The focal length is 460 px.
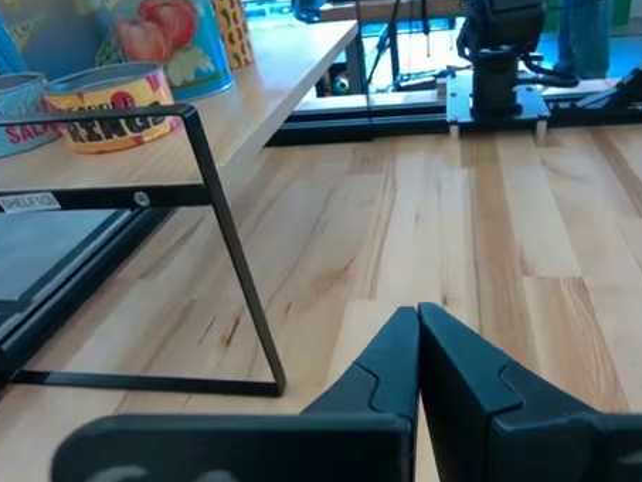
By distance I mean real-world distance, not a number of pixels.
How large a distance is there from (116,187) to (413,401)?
0.197 m

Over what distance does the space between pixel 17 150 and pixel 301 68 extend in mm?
194

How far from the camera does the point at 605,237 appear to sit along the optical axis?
1.162 ft

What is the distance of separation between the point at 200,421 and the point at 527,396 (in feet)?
0.147

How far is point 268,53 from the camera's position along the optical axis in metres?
0.423

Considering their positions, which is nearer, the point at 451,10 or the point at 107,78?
the point at 107,78

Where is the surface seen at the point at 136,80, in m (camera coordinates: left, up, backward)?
(0.097, 0.086, -0.256)

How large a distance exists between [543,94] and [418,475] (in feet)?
1.724

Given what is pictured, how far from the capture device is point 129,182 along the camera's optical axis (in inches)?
8.83

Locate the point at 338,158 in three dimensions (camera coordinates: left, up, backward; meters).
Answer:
(-0.022, 0.102, -0.569)

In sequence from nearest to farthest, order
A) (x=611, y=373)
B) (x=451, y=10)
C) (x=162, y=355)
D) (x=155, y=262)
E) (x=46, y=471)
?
1. (x=611, y=373)
2. (x=46, y=471)
3. (x=162, y=355)
4. (x=155, y=262)
5. (x=451, y=10)

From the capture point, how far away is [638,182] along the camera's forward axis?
41.3 centimetres

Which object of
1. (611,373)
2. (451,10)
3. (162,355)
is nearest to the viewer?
(611,373)

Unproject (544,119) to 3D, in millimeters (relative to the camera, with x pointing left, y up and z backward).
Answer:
(-269, 146, -524)

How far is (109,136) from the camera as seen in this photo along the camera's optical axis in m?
0.257

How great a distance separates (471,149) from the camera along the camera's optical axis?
528 millimetres

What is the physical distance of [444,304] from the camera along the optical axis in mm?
325

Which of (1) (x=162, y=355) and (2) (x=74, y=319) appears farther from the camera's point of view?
(2) (x=74, y=319)

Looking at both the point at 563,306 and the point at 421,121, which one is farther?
the point at 421,121

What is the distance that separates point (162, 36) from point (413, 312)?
277 millimetres

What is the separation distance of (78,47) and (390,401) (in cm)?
36.0

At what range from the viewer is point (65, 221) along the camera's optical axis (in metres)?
0.499

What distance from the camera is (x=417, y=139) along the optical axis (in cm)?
57.7
